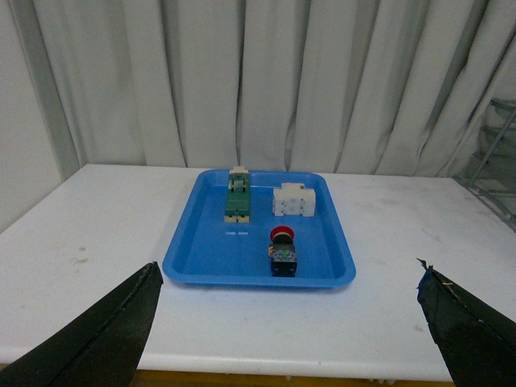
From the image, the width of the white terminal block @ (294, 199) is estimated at 7.3 cm.
